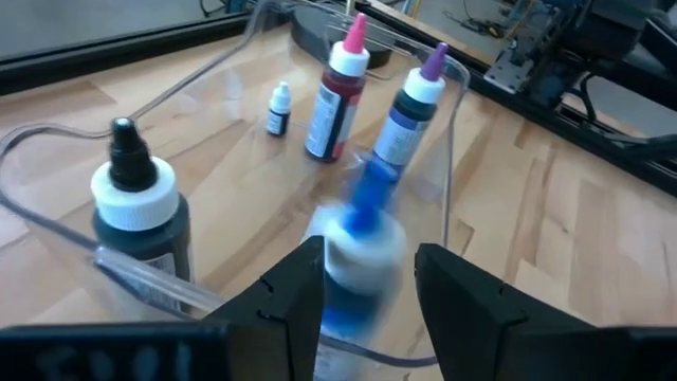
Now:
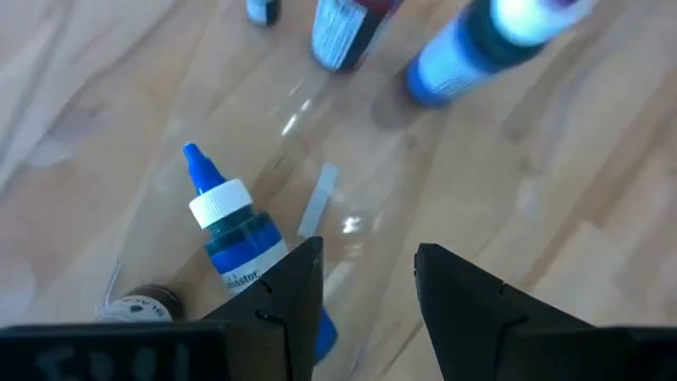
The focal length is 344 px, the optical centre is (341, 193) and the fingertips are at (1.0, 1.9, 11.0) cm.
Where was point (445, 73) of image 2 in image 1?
[391, 141]
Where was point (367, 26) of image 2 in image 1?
[340, 113]
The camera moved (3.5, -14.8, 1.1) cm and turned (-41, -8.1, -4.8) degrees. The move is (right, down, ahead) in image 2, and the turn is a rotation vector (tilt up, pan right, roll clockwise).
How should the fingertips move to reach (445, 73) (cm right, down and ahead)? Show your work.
Same point in image 1: (391, 141)
Lens distortion: small
Without the rotation = (391, 141) rotated by (41, 8.1, 4.8) degrees = (507, -212)
Shift in y = -212 − 73 = -285 px
Pixels from centre = -212 − 193 = -405 px
Depth = (focal length × move down − pixels from centre × move ahead) ÷ shift = (344 × (-14.8) − (-405) × 1.1) ÷ (-285) = (-5091.2 − (-445.5)) ÷ (-285) = -4645.7 ÷ (-285) = 16.3 cm
Right of the camera = (x − centre x) × depth ÷ focal length = (445 − 341) × 16.3 ÷ 344 = 4.9 cm
Down from the camera = (y − centre y) × depth ÷ focal length = (73 − 193) × 16.3 ÷ 344 = -5.7 cm
From the fingertips = (right, down, depth) − fingertips = (4.9, -5.7, 16.3) − (1.0, 1.9, 11.0) = (3.9, -7.6, 5.3) cm
Is that point where the fingertips would close? no
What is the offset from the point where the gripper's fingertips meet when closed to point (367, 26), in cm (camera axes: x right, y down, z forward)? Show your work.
Same point in image 1: (340, 113)
Lens distortion: small
Without the rotation = (340, 113) rotated by (41, 8.1, 4.8) degrees = (435, -284)
Shift in y = -284 − 26 = -310 px
Pixels from centre = -284 − 193 = -477 px
Depth = (focal length × move down − pixels from centre × move ahead) ÷ shift = (344 × (-14.8) − (-477) × 1.1) ÷ (-310) = (-5091.2 − (-524.7)) ÷ (-310) = -4566.5 ÷ (-310) = 14.7 cm
Right of the camera = (x − centre x) × depth ÷ focal length = (367 − 341) × 14.7 ÷ 344 = 1.1 cm
Down from the camera = (y − centre y) × depth ÷ focal length = (26 − 193) × 14.7 ÷ 344 = -7.1 cm
From the fingertips = (right, down, depth) − fingertips = (1.1, -7.1, 14.7) − (1.0, 1.9, 11.0) = (0.1, -9.0, 3.7) cm
Is that point where the fingertips would close? no
